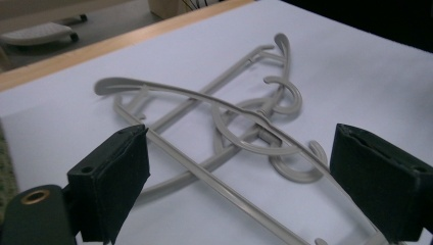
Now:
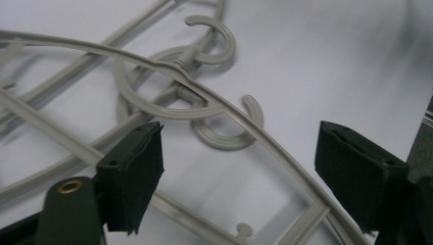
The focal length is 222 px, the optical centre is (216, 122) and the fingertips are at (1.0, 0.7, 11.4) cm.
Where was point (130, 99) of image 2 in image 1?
[225, 135]
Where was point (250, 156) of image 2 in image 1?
[319, 189]
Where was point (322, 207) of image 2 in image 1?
[384, 238]
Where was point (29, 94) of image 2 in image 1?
[154, 124]
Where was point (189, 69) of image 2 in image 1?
[267, 116]
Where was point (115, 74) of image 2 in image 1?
[213, 115]
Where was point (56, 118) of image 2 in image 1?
[172, 143]
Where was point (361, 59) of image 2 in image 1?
[411, 115]
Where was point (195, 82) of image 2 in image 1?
[273, 126]
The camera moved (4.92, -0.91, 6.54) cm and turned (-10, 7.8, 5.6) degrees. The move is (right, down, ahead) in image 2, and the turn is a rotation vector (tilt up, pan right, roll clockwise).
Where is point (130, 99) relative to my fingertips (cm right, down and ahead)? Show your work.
In image 1: (225, 135)
Lens distortion: small
Without the rotation = (225, 135) rotated by (10, -7.8, -5.6) degrees = (194, 97)
Parallax in x = 194 − 130 = 64 px
Pixels from centre = 194 − 216 = -22 px
Depth = (focal length × move right − pixels from centre × move ahead) / parallax = (222 × 4.92 − (-22) × 6.54) / 64 = (1092.24 − (-143.88)) / 64 = 1236.12 / 64 = 19.3 cm
Right of the camera = (x − centre x) × depth / focal length = (130 − 216) × 19.3 / 222 = -7.5 cm
Down from the camera = (y − centre y) × depth / focal length = (99 − 122) × 19.3 / 222 = -2.0 cm
Offset = (right, down, depth) − fingertips = (-7.5, -2.0, 19.3) − (1.0, 0.7, 11.4) = (-8.5, -2.7, 7.9) cm
Between the fingers? no
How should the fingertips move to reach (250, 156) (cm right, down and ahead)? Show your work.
In image 1: (319, 189)
Lens distortion: small
Without the rotation = (319, 189) rotated by (10, -7.8, -5.6) degrees = (285, 138)
Parallax in x = 285 − 250 = 35 px
Pixels from centre = 285 − 216 = 69 px
Depth = (focal length × move right − pixels from centre × move ahead) / parallax = (222 × 4.92 − 69 × 6.54) / 35 = (1092.24 − 451.26) / 35 = 640.98 / 35 = 18.3 cm
Right of the camera = (x − centre x) × depth / focal length = (250 − 216) × 18.3 / 222 = 2.8 cm
Down from the camera = (y − centre y) × depth / focal length = (156 − 122) × 18.3 / 222 = 2.8 cm
Offset = (right, down, depth) − fingertips = (2.8, 2.8, 18.3) − (1.0, 0.7, 11.4) = (1.8, 2.1, 6.9) cm
Between the fingers? no
